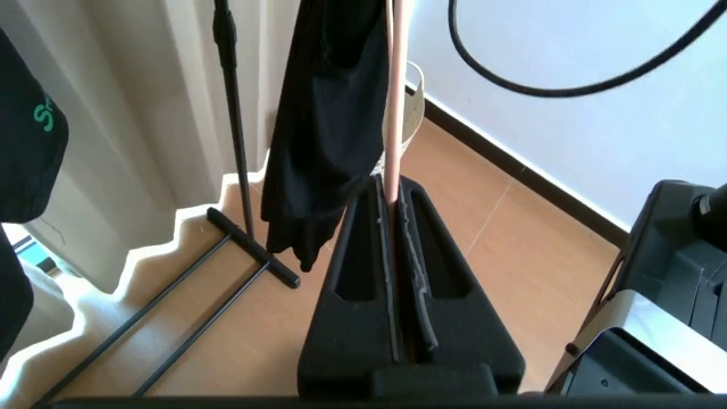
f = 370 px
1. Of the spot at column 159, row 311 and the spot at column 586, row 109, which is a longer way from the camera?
The spot at column 586, row 109.
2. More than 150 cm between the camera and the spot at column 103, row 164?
No.
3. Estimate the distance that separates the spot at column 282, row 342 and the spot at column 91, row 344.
Approximately 50.1 cm.
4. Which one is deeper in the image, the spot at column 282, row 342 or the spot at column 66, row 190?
The spot at column 282, row 342.
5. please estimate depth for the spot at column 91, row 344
Approximately 98.4 cm.
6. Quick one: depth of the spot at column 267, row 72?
Approximately 104.3 cm.
